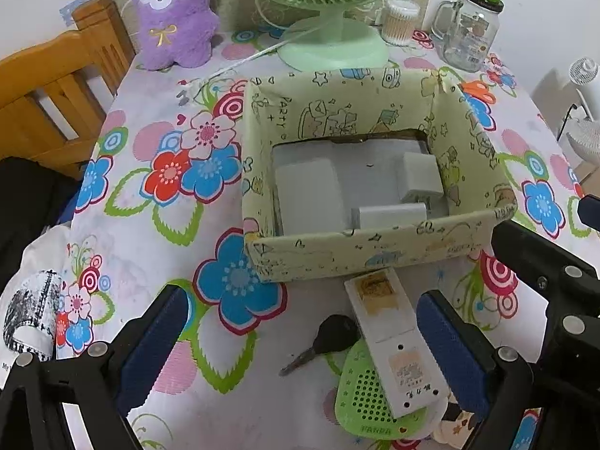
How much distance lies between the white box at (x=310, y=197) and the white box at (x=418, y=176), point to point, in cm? 10.8
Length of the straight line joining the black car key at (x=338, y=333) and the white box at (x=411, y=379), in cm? 7.5
